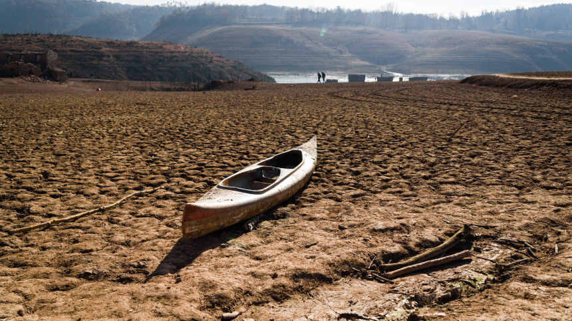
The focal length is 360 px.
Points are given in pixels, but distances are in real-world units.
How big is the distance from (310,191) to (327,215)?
2.65ft

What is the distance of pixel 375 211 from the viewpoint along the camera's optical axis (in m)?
4.29

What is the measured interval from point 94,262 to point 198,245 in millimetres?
922

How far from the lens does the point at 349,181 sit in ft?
17.6

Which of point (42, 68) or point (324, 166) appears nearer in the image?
point (324, 166)

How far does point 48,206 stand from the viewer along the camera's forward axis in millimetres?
4398

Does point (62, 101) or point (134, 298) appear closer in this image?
point (134, 298)

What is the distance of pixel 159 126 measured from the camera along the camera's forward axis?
31.4 ft

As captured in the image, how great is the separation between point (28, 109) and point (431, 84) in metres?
24.8

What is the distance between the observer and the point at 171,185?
17.1ft

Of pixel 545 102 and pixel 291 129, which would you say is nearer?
pixel 291 129

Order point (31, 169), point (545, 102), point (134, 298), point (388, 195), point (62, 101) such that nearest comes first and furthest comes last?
point (134, 298) → point (388, 195) → point (31, 169) → point (545, 102) → point (62, 101)

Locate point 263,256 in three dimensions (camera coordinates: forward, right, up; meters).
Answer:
(3.34, -0.21, -0.90)

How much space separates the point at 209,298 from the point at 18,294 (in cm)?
147

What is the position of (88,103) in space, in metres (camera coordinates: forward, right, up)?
(15.10, -8.29, 2.41)

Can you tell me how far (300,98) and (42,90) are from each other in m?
16.8

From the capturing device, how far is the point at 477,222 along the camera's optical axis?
387 centimetres

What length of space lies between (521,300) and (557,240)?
1.30 meters

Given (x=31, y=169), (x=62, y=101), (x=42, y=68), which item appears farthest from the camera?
(x=42, y=68)

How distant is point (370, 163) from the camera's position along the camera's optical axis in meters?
6.14

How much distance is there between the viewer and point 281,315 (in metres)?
2.54

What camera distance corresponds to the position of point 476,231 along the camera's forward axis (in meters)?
3.65

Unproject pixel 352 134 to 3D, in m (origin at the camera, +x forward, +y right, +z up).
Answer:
(8.47, 1.58, 0.61)
